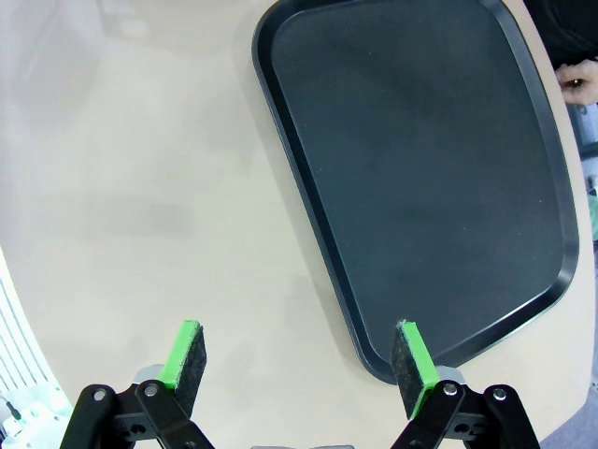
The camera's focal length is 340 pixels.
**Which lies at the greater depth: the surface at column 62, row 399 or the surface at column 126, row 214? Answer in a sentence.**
In this photo, of the surface at column 62, row 399 and the surface at column 126, row 214, the more distant one is the surface at column 62, row 399.

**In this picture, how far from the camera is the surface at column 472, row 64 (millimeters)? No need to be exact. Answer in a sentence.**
The surface at column 472, row 64 appears at a camera distance of 253 millimeters.

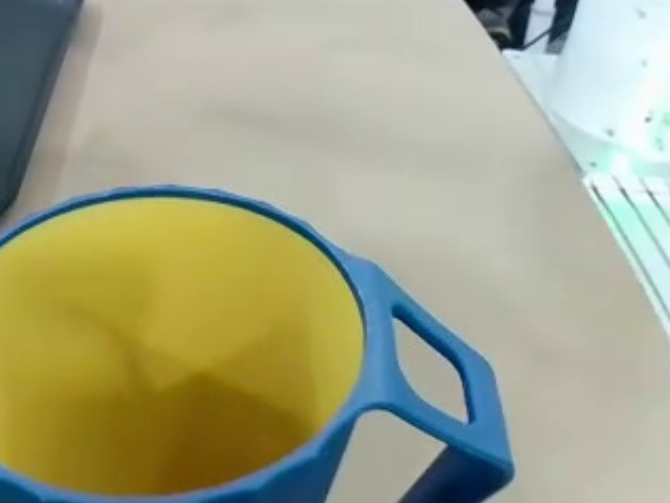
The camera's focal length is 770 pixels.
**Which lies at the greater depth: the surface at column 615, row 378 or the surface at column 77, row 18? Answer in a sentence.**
In this photo, of the surface at column 615, row 378 and the surface at column 77, row 18, the more distant one is the surface at column 77, row 18.

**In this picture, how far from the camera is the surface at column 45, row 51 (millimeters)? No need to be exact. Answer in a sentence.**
The surface at column 45, row 51 appears at a camera distance of 466 millimeters.

